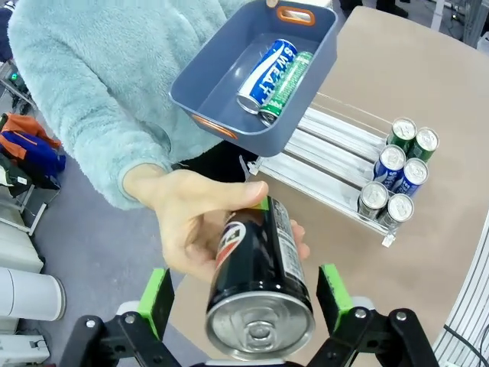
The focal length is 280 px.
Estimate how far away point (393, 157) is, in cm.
46.7
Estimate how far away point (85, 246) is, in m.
1.834
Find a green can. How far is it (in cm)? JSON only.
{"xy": [272, 106], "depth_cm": 39.7}
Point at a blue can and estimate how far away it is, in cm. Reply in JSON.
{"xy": [257, 88], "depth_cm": 40.1}
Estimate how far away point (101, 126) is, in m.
0.347
